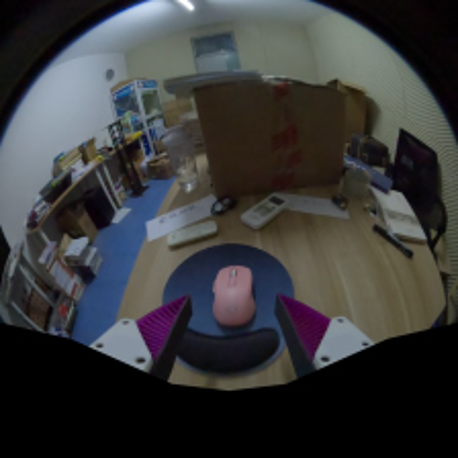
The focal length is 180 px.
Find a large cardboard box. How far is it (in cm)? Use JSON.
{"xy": [260, 138], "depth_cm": 39.1}
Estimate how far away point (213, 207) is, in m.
0.475
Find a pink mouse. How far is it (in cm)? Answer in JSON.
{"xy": [232, 287], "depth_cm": 25.8}
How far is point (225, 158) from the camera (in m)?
0.423
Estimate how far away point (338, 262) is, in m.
0.297
